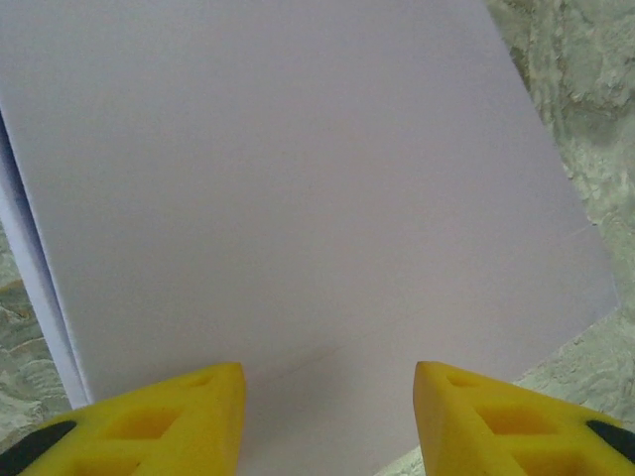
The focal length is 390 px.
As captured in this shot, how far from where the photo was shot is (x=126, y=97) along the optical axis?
103 millimetres

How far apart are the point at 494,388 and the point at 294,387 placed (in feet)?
0.169

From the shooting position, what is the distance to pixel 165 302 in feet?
0.310

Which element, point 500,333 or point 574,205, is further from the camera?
point 574,205

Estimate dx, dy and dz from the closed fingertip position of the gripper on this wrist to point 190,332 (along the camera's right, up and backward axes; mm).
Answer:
(-34, 12, -2)

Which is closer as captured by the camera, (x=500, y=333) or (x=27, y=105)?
(x=27, y=105)

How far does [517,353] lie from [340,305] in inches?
2.74

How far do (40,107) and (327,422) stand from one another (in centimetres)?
10.9

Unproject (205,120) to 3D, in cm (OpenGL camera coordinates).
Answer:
(-3.4, 3.4, -11.2)

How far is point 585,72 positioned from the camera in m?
0.304

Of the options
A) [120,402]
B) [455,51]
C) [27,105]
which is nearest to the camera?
[120,402]

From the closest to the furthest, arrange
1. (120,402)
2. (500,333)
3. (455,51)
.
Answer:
1. (120,402)
2. (500,333)
3. (455,51)

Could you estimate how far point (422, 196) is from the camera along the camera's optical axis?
0.138 meters

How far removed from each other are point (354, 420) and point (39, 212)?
95 mm

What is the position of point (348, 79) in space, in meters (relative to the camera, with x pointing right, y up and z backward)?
(0.009, 0.056, -0.138)

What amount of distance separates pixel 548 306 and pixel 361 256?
8.1cm

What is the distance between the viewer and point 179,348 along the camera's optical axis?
0.308 feet

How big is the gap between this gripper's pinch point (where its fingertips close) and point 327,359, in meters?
0.016

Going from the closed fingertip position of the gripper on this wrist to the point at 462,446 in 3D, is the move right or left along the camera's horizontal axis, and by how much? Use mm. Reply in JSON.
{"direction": "right", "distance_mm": 21}

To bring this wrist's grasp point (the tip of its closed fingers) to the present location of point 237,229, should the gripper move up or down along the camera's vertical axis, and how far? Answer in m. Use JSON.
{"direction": "up", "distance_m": 0.037}

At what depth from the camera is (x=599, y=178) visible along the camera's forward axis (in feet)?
1.022

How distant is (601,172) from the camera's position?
0.312m

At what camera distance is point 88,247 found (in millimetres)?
91

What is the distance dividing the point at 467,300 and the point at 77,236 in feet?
0.387

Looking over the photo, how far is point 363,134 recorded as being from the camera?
13.4 cm

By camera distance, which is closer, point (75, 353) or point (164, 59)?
point (75, 353)

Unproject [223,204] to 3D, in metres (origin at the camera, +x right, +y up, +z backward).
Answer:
(-0.027, 0.009, -0.108)
